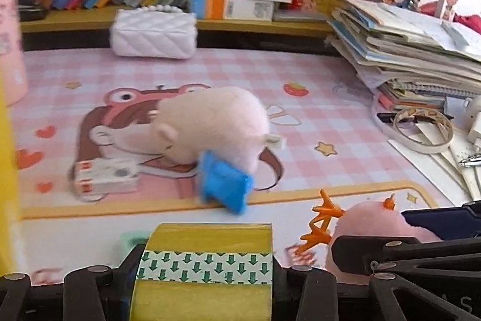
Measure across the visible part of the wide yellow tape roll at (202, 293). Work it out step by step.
True span ~ 3.7 cm
Edges: (132, 290), (272, 290)
Apparent span = 272 - 132 = 140 px
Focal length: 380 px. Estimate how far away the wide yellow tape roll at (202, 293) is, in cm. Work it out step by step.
Depth = focal length * true span / apparent span = 380 * 3.7 / 140 = 10.0 cm
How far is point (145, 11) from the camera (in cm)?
55.1
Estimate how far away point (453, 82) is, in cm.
47.3
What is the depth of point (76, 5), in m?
0.613
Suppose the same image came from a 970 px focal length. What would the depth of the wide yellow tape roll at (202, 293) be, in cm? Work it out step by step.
Depth = focal length * true span / apparent span = 970 * 3.7 / 140 = 25.6 cm
